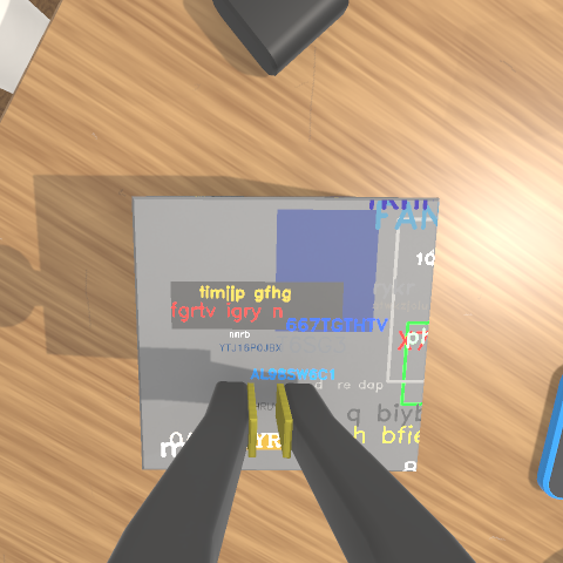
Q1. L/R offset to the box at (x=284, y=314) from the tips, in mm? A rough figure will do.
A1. right 6 mm

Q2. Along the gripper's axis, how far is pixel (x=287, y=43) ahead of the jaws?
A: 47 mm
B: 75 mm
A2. B

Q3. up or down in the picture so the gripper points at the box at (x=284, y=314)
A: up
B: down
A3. A

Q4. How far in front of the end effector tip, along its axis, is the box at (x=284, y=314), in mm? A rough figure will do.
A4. 6 mm

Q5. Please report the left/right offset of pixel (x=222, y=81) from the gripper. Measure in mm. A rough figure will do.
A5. left 14 mm

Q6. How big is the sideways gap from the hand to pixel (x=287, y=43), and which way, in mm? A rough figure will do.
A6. right 13 mm

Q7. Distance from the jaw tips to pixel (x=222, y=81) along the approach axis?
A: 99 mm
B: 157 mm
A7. A

